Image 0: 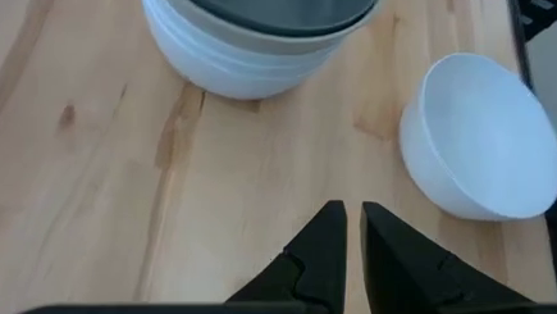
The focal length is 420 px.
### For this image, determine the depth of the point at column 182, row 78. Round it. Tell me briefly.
33 cm or so.

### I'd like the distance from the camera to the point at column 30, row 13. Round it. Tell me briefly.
Around 31 cm.

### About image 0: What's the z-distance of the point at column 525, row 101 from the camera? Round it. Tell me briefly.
38 cm, roughly.

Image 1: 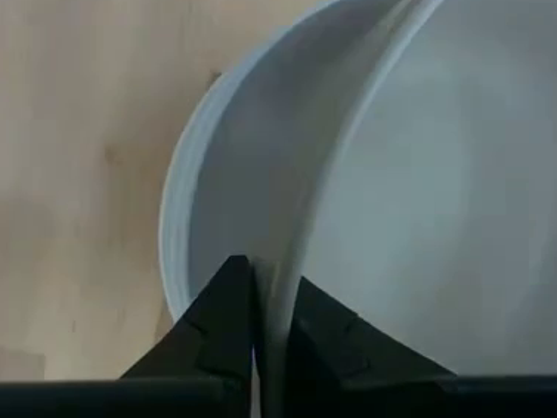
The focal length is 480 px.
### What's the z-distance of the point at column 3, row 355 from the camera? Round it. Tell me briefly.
Around 19 cm.

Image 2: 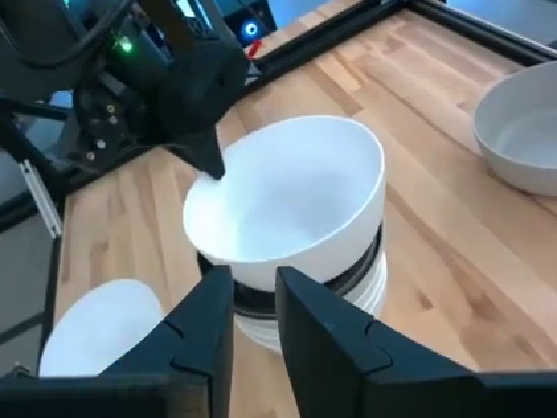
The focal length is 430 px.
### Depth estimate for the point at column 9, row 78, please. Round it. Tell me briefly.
Estimated at 22 cm.

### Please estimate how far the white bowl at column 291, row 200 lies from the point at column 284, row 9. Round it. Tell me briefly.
I'd say 262 cm.

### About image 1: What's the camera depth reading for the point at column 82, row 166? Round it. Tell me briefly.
19 cm or so.

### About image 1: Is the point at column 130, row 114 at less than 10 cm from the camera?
No.

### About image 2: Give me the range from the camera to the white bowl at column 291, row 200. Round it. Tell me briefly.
I'd estimate 37 cm.

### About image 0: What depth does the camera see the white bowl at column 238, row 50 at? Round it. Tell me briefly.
24 cm, roughly.

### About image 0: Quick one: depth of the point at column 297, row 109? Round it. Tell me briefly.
Somewhere near 35 cm.

